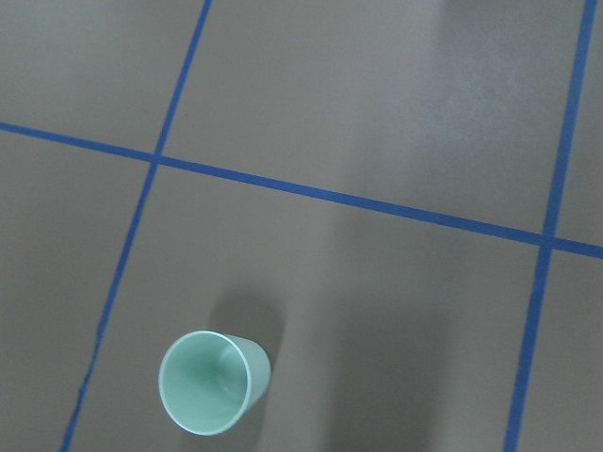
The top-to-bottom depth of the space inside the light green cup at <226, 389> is 0.08 metres.
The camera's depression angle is 72°.
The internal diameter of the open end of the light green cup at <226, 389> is 0.07 metres.
